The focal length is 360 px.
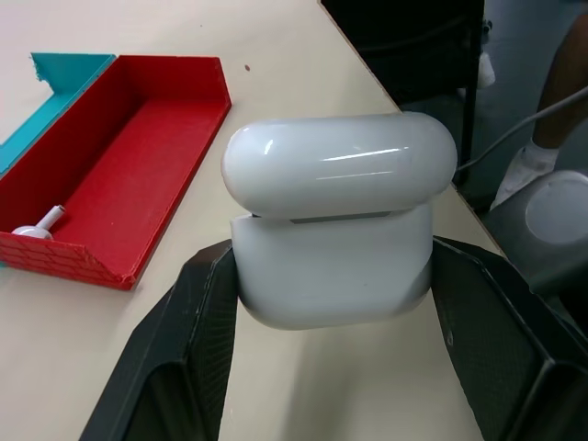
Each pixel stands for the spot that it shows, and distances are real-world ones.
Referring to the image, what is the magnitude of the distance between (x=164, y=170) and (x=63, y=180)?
0.061m

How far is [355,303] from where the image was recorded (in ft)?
0.283

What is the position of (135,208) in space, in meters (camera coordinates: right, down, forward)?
(-0.087, -0.008, 0.198)

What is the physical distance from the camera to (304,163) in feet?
0.243

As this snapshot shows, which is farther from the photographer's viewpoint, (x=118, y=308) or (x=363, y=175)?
(x=118, y=308)

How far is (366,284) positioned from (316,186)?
2.8 cm

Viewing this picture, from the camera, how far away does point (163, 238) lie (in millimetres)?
183

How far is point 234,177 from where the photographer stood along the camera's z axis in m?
0.076

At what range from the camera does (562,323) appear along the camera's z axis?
6.1cm

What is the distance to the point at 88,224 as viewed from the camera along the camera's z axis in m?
0.195

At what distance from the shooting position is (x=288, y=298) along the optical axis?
0.283ft

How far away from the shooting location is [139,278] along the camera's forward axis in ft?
0.550

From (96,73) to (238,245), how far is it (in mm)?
231

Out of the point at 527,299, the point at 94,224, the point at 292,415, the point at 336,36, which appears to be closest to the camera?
the point at 527,299

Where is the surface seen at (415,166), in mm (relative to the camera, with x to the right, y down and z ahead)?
(25, -11, 75)

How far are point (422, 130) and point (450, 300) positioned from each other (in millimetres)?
39

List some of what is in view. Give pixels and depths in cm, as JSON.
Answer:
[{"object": "white case", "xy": [336, 220], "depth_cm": 8.5}]

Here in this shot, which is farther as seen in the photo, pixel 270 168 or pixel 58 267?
pixel 58 267
